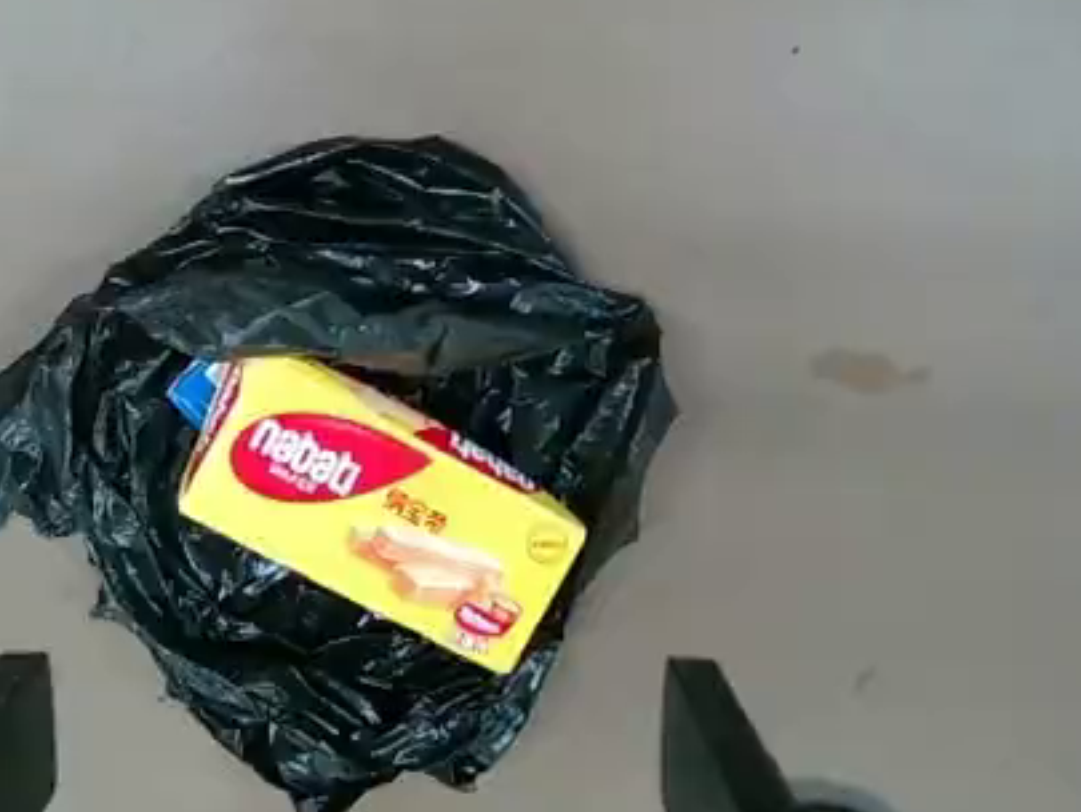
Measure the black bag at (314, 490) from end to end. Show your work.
Physical span ≈ 33.2 cm
Edges: (161, 667), (542, 231)
Span in pixels = √((542 − 161)² + (667 − 231)²) = 579 px
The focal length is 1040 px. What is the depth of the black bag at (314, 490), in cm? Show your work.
Depth = focal length × physical span ÷ span in pixels = 1040 × 33.2 ÷ 579 = 59.6 cm
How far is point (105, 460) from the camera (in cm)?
60.9
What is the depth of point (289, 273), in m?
0.484
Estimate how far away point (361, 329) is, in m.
0.478
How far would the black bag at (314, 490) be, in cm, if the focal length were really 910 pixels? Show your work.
Depth = focal length × physical span ÷ span in pixels = 910 × 33.2 ÷ 579 = 52.2 cm
